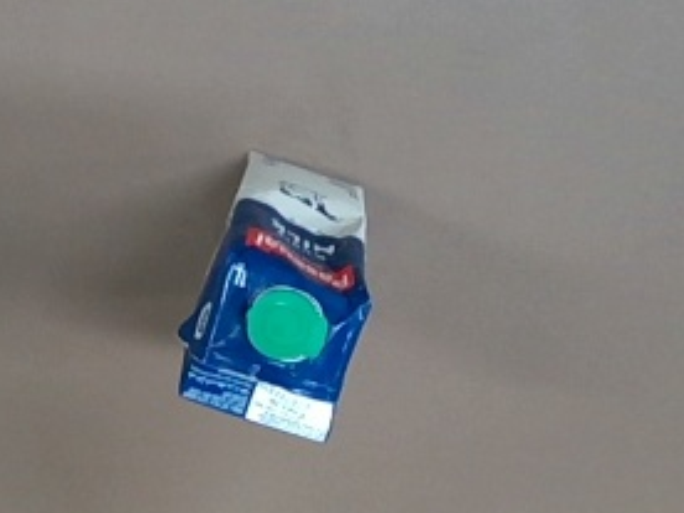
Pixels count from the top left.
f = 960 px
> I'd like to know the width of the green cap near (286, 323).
About 1.3 inches across.
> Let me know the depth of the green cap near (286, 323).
Maybe 16.4 inches.
